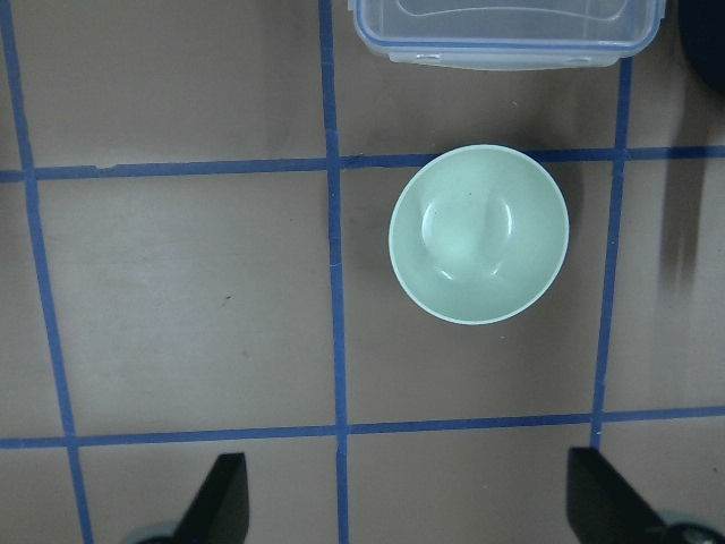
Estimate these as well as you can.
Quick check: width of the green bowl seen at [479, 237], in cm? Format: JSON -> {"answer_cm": 13.2}
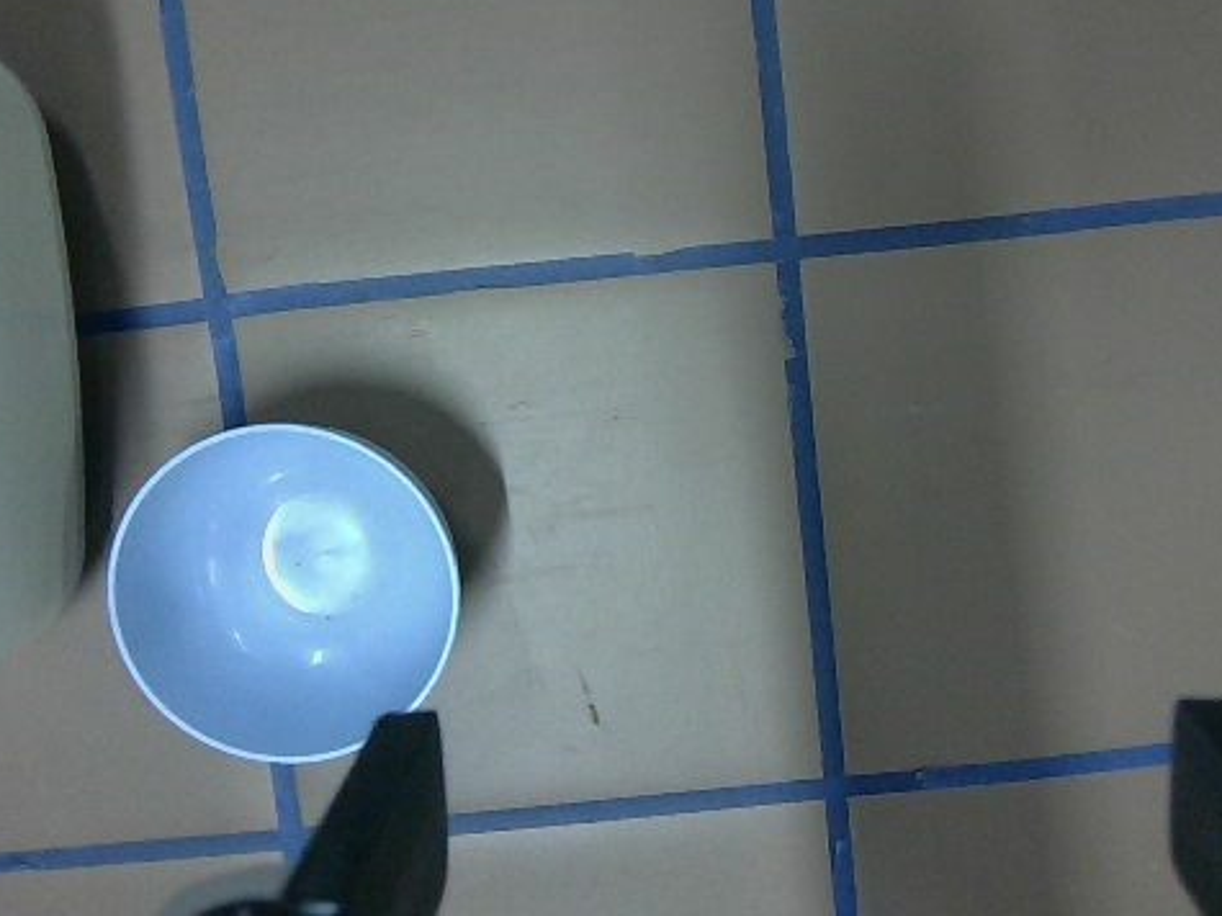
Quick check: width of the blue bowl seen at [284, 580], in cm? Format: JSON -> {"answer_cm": 13.8}
